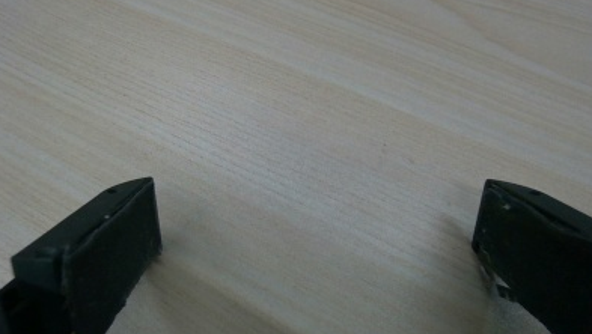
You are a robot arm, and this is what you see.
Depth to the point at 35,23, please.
around 0.139 m
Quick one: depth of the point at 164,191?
around 0.105 m
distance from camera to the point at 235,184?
around 0.107 m
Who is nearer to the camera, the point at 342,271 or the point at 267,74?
the point at 342,271
